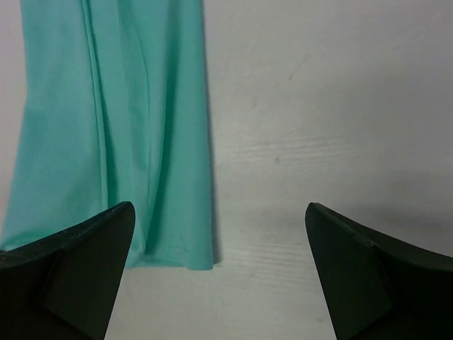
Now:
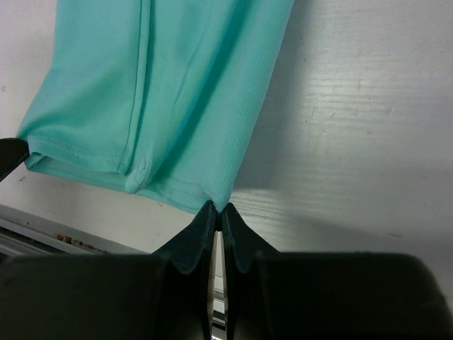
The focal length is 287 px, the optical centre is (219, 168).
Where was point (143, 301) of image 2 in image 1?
on the gripper
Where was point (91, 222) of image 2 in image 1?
out of view
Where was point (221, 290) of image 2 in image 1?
out of view
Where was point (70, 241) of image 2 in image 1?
out of view
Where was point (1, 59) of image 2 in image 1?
out of view
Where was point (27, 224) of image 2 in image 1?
out of view
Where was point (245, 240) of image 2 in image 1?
on the gripper
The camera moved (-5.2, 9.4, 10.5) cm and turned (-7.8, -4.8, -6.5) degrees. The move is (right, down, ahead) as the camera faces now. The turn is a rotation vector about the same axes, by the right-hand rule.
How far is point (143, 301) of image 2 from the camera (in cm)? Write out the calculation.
Same point in image 1: it moves with the camera, so can't triangulate
Estimated depth ≈ 3.4 cm
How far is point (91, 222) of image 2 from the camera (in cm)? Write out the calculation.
Same point in image 1: out of view, so can't triangulate
Estimated depth ≈ 27.1 cm
